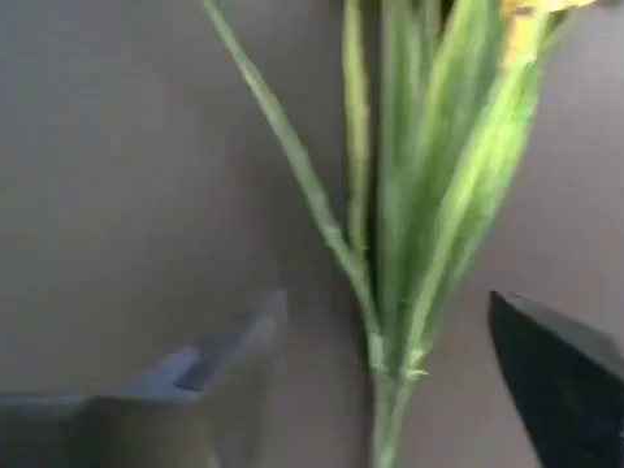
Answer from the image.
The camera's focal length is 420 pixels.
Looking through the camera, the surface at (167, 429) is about 5.2 cm away.
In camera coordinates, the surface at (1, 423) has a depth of 3.8 cm.
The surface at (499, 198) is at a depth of 13.6 cm.
